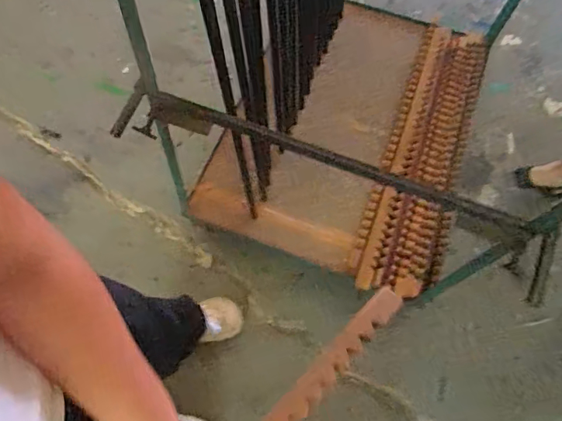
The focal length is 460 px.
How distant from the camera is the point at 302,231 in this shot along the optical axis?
127.9 cm

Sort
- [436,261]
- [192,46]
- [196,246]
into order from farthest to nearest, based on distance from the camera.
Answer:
[192,46]
[196,246]
[436,261]

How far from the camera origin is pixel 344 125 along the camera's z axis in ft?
4.58

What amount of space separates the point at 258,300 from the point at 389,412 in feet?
1.45

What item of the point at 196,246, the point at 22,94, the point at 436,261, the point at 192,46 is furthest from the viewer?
the point at 192,46

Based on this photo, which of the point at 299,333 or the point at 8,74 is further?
the point at 8,74

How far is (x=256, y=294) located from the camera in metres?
1.29

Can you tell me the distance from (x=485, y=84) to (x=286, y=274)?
3.213 ft

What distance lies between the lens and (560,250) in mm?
1411

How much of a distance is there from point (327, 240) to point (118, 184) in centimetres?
71.6

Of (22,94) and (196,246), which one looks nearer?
(196,246)

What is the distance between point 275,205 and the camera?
129.3 cm

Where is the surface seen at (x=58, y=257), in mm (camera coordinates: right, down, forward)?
(-160, 34, 323)

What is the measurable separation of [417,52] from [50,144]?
3.954 feet

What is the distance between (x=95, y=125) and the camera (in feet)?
5.05

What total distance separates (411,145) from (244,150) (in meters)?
0.48

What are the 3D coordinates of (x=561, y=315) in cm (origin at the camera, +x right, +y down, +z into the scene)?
(77.7, 29.0, 132.4)

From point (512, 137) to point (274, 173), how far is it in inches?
30.91

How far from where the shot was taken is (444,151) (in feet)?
4.38

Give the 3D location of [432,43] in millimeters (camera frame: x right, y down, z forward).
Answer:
(479, -528, 1471)

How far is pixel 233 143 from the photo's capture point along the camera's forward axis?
1.32 metres

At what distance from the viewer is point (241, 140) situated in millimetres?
1296
